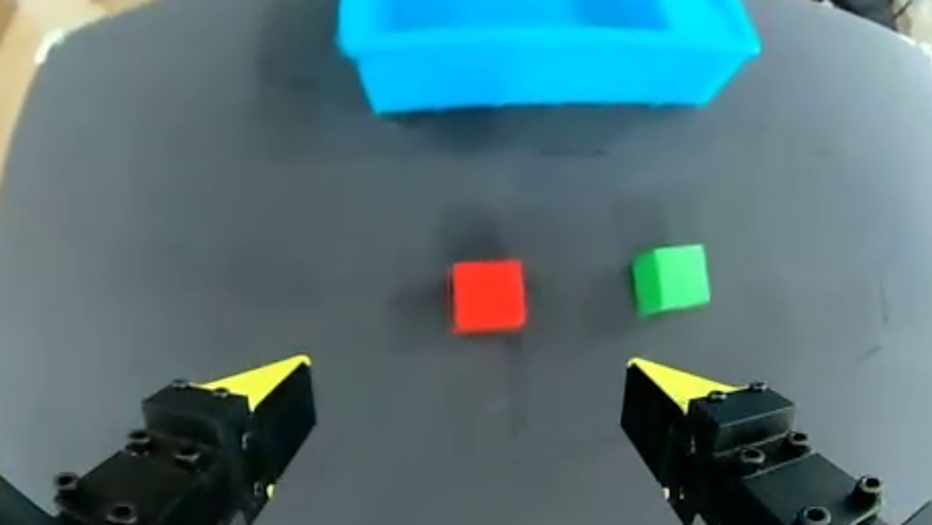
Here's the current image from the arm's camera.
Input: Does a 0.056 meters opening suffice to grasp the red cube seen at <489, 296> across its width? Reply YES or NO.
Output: YES.
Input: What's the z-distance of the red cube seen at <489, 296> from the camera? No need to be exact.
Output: It's roughly 19 centimeters from the lens.
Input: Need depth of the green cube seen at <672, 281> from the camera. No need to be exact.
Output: 19 centimeters from the camera.
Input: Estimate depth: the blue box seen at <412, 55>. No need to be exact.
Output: 20 centimeters, roughly.
